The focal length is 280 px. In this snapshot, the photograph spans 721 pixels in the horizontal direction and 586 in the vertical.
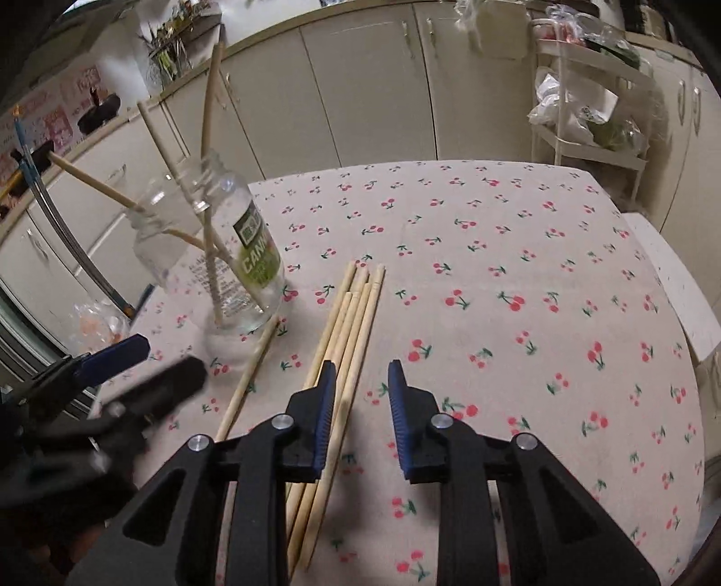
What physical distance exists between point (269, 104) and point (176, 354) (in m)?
1.026

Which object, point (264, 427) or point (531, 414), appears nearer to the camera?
point (264, 427)

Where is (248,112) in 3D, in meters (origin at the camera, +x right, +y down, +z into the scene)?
(-0.453, -0.750, 0.843)

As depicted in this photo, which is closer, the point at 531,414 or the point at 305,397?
the point at 305,397

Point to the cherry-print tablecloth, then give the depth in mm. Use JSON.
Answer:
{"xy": [496, 253], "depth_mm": 188}

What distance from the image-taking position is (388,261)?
206 millimetres

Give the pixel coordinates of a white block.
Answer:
(667,280)

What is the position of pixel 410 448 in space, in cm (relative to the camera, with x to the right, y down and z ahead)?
(1.4, 4.2, 7.1)

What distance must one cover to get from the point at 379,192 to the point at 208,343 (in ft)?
0.710

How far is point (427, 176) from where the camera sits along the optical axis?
0.274 meters

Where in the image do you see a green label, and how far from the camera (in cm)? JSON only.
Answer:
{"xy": [255, 253], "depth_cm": 15.4}

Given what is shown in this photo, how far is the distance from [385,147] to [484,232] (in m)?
0.869

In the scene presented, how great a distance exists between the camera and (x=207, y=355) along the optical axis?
7.25 inches

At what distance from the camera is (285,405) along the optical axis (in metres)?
0.150

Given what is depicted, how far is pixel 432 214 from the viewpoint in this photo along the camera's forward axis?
23.1 cm

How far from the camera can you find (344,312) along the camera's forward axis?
18.3cm

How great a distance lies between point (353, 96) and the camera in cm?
75.9

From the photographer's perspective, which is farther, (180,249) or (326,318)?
(326,318)

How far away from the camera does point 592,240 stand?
0.171 metres

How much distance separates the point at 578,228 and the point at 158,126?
1.470 m
